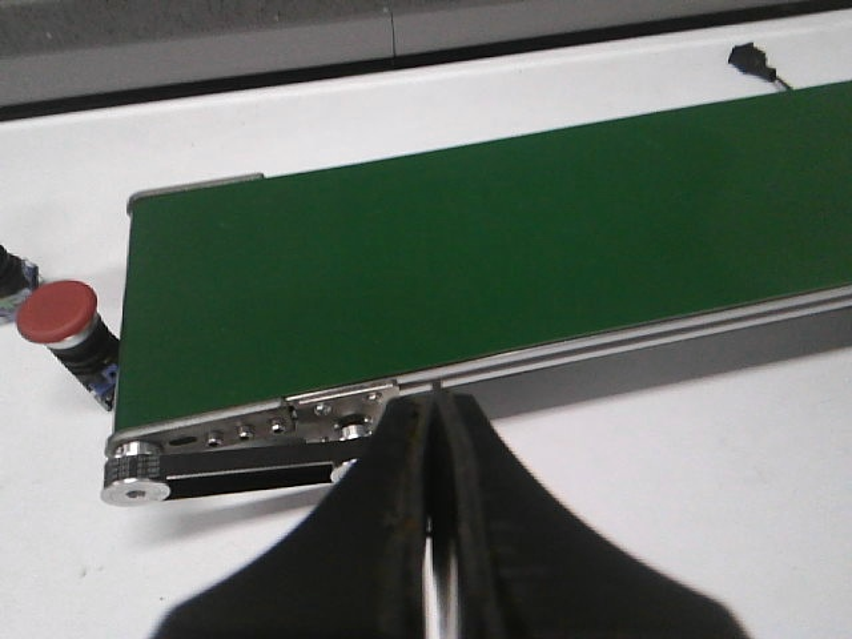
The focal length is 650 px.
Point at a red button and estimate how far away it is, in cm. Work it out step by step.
Location: (60, 309)
Edge pixels: (19, 312), (96, 312)
Span in pixels = 96 - 19 = 77 px
Real span ≈ 3.8 cm
Distance = focal length · real span / span in pixels = 650 · 3.8 / 77 = 32.1 cm
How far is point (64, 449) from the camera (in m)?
0.362
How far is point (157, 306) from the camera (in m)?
0.333
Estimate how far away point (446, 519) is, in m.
0.100
